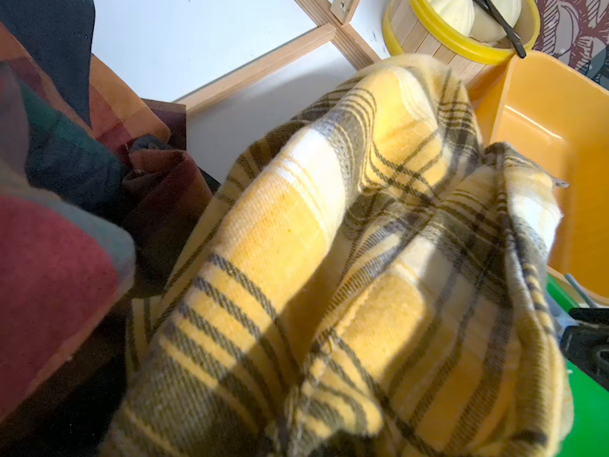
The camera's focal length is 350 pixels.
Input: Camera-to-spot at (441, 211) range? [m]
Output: 0.130
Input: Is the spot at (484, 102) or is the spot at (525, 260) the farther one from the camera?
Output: spot at (484, 102)
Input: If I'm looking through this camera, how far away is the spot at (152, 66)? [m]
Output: 0.336
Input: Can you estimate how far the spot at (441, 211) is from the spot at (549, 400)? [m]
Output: 0.062
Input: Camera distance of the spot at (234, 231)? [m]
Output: 0.092
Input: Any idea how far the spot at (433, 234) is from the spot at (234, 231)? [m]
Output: 0.066
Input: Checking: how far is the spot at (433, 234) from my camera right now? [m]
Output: 0.119
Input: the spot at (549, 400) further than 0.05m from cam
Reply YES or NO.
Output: YES
